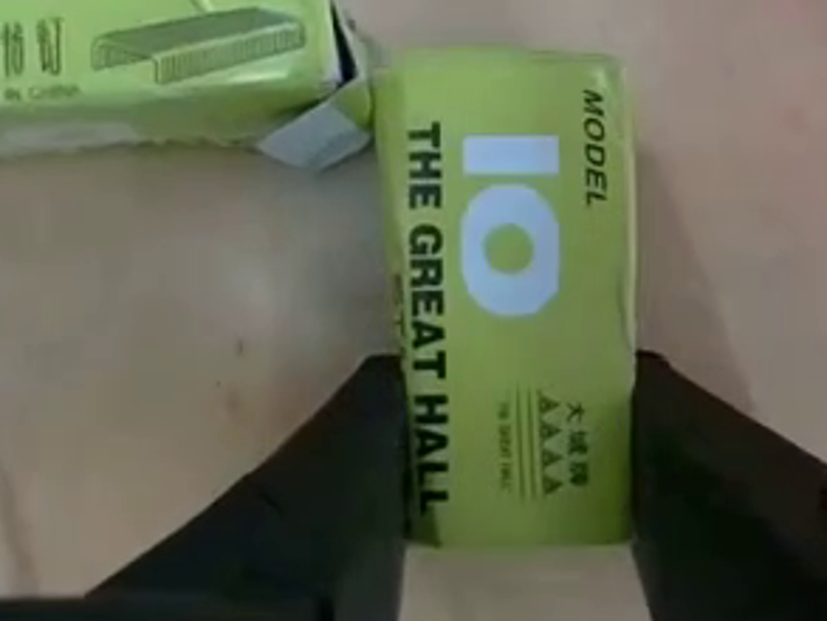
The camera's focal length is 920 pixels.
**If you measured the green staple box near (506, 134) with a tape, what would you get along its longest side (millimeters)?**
Roughly 49 millimeters.

